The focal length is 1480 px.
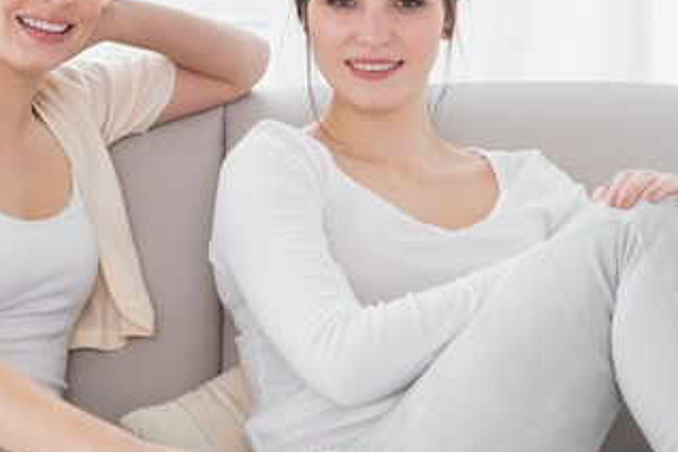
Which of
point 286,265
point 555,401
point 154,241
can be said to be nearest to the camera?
point 555,401

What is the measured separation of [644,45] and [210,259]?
118 cm

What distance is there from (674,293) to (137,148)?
86 centimetres

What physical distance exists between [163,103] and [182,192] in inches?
5.1

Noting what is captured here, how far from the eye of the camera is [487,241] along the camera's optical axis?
1873mm

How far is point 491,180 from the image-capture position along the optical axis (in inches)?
77.6

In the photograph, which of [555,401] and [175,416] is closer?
[555,401]

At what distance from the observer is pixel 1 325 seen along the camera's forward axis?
5.86ft

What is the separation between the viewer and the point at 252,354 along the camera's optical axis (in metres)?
1.83

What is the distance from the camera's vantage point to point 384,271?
5.96 ft

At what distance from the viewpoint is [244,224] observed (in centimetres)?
175

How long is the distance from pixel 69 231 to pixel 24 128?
15cm

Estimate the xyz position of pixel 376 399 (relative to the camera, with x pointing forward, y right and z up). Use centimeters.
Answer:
(166, 4, -19)

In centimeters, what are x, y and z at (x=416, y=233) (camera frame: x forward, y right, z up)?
(185, 10, -1)

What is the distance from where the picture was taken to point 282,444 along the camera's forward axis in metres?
1.72

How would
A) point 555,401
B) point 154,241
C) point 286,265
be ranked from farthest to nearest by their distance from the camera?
point 154,241, point 286,265, point 555,401

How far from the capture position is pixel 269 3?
317 cm

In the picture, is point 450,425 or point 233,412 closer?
point 450,425

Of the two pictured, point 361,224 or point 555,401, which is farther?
point 361,224

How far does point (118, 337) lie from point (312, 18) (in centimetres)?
49

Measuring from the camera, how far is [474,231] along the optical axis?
188 cm

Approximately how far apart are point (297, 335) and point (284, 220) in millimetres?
160

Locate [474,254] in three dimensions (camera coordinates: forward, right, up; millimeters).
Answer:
(1855, 169, -36)
